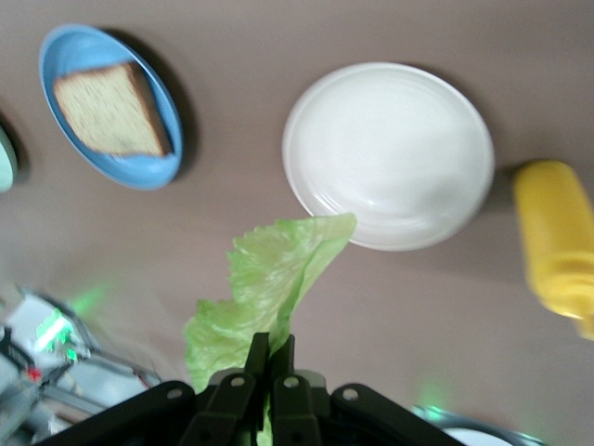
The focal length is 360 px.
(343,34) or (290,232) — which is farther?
(343,34)

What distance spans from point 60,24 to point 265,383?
1.580 ft

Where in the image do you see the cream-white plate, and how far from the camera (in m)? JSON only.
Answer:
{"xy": [391, 153], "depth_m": 0.360}

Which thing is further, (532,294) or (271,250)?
(532,294)

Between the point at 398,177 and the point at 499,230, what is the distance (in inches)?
4.73

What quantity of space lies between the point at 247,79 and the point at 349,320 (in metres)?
0.364

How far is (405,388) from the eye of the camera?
59.8 cm

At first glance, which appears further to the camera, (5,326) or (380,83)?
(5,326)

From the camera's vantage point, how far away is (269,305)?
0.157 m

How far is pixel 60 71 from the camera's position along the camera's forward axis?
432mm

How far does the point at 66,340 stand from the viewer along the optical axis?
0.925 metres

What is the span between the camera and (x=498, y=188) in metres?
0.348

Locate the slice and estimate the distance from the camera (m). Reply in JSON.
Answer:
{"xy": [109, 110], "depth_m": 0.421}

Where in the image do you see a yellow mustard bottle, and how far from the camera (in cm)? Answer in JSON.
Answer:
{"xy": [555, 244], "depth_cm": 23.2}

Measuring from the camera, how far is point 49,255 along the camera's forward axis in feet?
2.518

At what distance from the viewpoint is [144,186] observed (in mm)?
487

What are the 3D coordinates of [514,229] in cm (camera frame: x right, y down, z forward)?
(22.2, 0.6, 36.7)

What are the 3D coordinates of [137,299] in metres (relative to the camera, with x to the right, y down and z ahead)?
(-0.335, 0.156, 0.743)

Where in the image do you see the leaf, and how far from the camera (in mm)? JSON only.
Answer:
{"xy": [274, 278], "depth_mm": 156}

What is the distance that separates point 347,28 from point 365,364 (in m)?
0.499

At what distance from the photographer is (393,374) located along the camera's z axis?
0.586 meters
